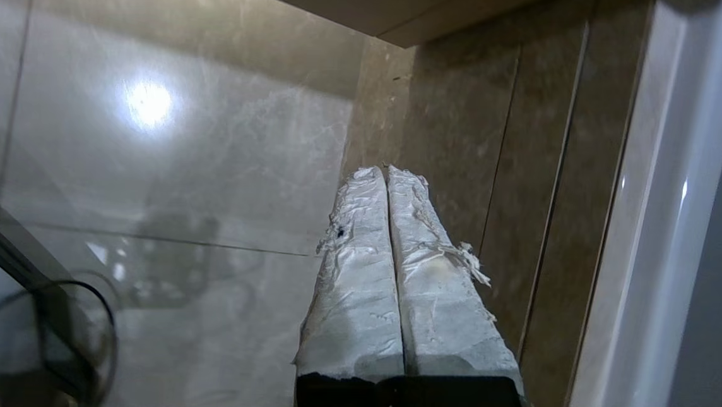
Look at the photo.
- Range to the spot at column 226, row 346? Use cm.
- Somewhere near 78.3 cm.
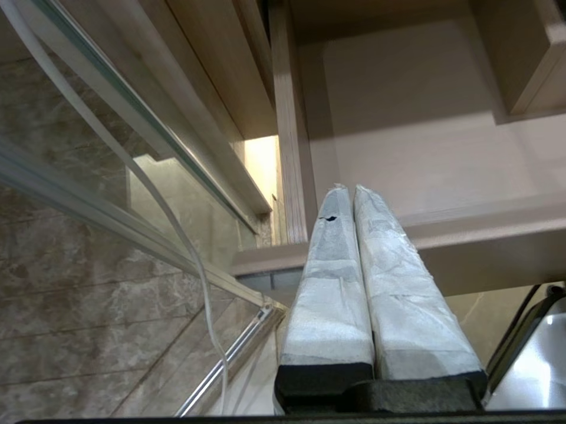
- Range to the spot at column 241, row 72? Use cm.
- Somewhere near 42.3 cm.
